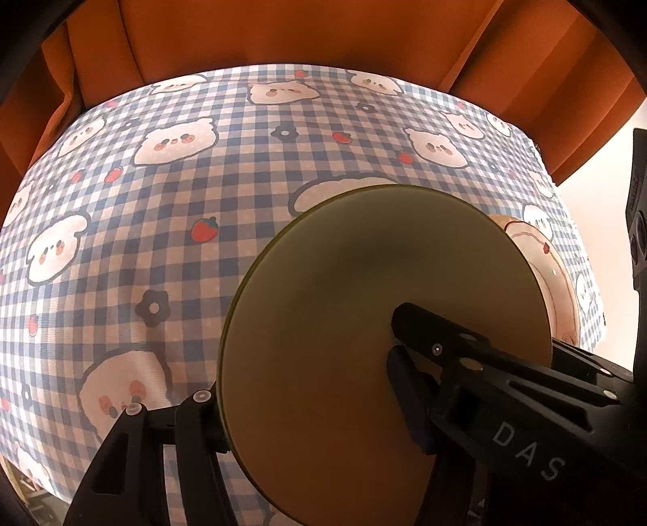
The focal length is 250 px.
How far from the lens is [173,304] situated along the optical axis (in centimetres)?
15.6

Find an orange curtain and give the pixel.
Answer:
(282, 32)

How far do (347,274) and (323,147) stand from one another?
20.2cm

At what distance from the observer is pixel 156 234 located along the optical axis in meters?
0.170

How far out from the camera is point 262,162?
21.6cm

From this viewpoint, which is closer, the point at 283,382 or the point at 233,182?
the point at 283,382

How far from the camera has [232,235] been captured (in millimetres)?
184

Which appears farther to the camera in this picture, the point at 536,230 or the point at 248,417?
the point at 536,230

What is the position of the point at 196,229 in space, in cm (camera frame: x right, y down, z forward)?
(-10.4, -4.3, 17.9)

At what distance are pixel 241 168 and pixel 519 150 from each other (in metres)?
0.632

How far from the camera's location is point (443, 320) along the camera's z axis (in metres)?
0.091

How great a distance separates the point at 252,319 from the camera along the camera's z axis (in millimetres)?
73

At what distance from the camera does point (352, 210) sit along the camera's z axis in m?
0.083

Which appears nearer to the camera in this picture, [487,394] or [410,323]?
[487,394]

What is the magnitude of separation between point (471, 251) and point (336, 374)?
77mm

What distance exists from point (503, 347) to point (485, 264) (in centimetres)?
3.9

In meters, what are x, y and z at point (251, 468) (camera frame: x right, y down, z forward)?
(-0.022, 0.056, 0.057)

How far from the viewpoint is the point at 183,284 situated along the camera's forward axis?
0.163 m
